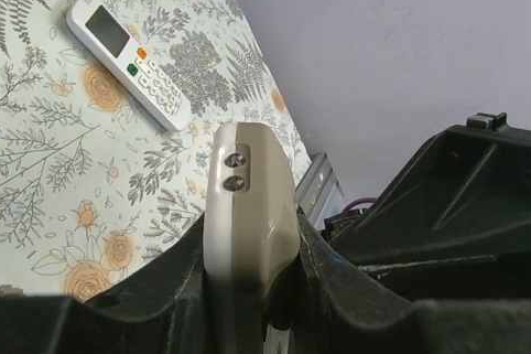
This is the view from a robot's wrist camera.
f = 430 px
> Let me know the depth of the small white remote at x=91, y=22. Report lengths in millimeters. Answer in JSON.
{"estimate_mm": 356}
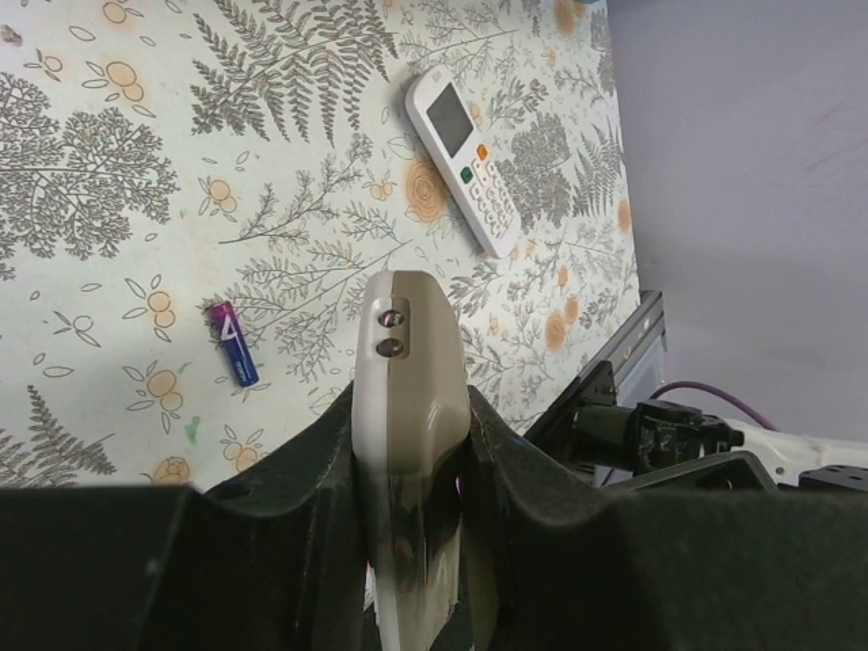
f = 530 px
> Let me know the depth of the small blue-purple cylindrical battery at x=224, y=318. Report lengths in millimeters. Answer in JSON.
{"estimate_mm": 249}
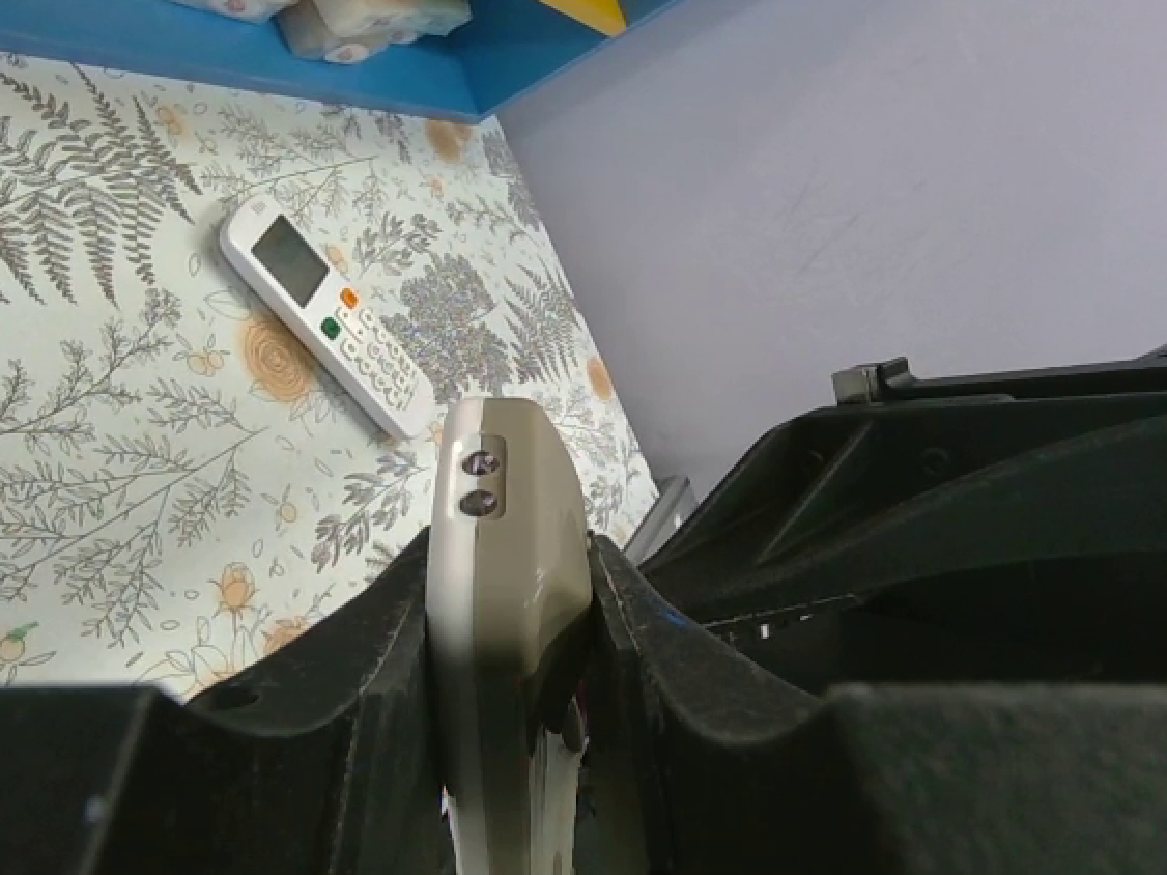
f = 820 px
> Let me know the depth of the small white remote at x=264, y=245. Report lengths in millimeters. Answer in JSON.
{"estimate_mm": 380}
